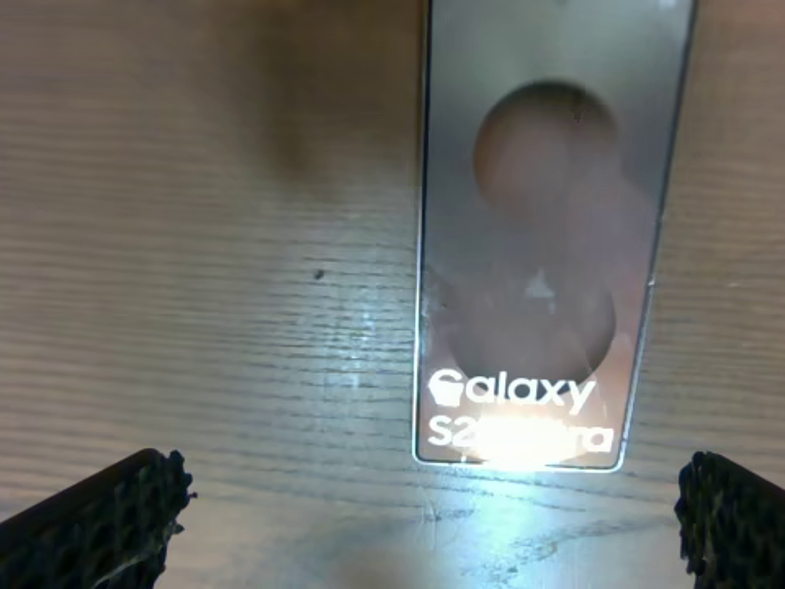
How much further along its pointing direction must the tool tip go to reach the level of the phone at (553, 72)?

10.7 cm

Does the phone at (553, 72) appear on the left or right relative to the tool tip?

Right

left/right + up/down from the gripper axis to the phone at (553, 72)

Right 3.8 cm, then up 6.2 cm

